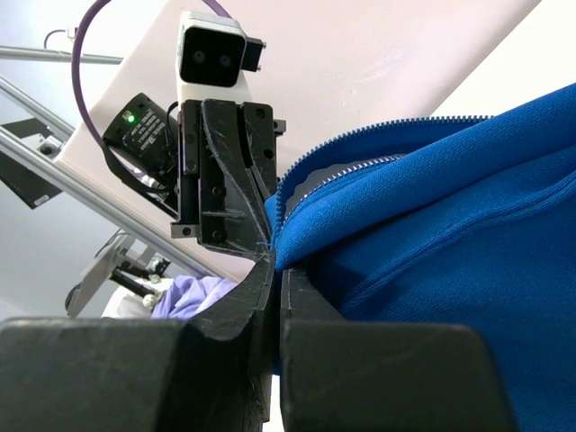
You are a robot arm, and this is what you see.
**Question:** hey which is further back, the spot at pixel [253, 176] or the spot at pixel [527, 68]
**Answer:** the spot at pixel [527, 68]

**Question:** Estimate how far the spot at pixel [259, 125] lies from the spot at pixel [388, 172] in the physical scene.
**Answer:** 14.2 cm

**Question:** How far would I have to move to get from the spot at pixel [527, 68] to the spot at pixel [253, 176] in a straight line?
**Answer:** 58.1 cm

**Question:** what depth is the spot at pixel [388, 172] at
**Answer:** 12.5 cm

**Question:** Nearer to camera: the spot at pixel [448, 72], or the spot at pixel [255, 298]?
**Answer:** the spot at pixel [255, 298]

